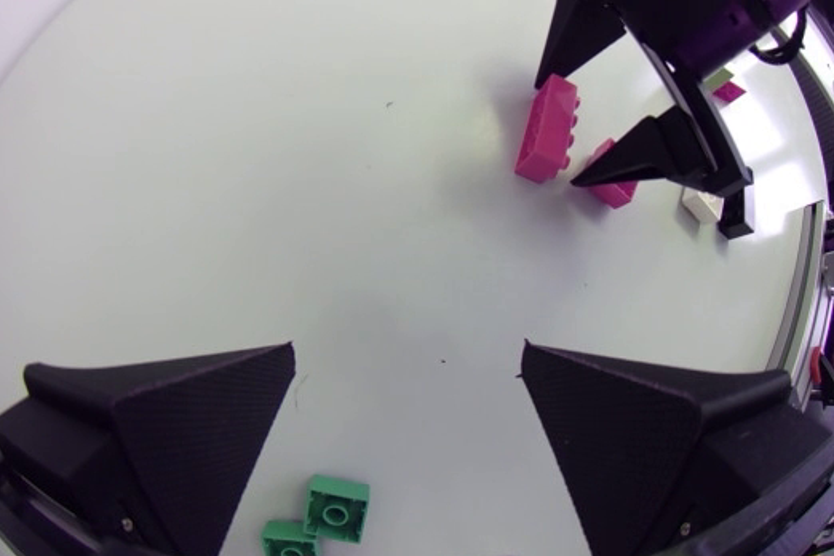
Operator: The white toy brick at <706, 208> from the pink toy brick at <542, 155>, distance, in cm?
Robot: 15.4cm
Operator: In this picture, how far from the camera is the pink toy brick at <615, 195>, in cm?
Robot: 19.6cm
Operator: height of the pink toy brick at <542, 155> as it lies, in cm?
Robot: 3.1cm
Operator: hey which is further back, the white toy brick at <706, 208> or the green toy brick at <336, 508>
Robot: the white toy brick
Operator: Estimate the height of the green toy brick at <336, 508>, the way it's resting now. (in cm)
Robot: 2.4cm
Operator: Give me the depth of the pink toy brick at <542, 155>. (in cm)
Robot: 18.2cm
